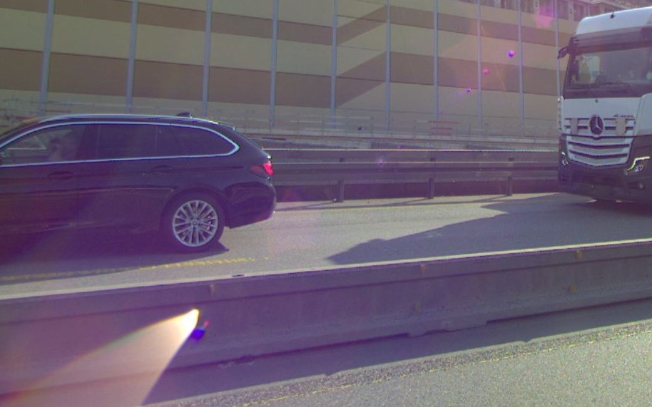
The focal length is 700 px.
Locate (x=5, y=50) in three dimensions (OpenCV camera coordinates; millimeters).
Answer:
(-19101, -8985, 44516)

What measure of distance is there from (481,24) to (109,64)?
32.4 m

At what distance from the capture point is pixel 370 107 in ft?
183

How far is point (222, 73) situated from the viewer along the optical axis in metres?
50.6

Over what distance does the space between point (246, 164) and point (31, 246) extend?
241 centimetres

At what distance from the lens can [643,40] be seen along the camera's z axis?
13.2 metres

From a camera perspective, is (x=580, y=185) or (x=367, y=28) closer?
(x=580, y=185)

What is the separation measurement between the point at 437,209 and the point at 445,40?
167ft

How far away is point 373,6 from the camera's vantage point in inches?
2218

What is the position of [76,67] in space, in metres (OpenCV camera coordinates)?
(-15.59, -8.37, 46.35)

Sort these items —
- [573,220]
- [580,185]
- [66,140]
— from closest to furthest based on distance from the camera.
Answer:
[66,140] < [573,220] < [580,185]

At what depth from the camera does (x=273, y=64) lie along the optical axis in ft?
171

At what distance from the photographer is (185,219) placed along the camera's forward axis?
8206mm

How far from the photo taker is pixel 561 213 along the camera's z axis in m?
11.3

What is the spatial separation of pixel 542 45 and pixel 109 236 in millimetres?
63313

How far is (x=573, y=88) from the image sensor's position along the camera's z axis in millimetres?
12611

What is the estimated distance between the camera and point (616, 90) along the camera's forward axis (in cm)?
1161

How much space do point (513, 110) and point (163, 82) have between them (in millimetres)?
31805

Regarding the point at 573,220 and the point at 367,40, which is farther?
the point at 367,40

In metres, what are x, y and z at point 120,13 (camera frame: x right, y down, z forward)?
(-13.43, -12.12, 47.66)

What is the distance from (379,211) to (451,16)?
2069 inches

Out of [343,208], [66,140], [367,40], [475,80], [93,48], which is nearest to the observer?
[66,140]

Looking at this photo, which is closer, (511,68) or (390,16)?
(390,16)
